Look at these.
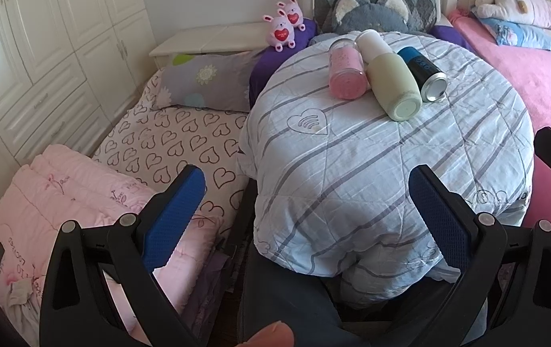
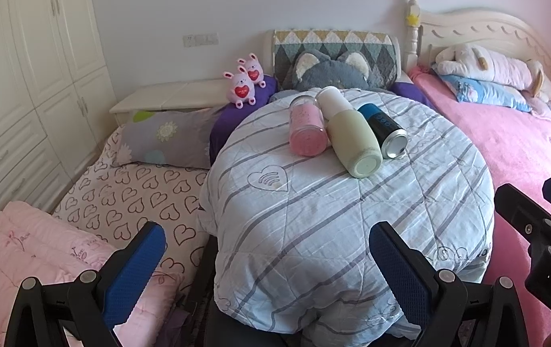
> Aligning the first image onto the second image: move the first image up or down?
down
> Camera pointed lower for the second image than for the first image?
no
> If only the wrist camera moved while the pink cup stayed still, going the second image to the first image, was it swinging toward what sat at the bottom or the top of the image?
the bottom
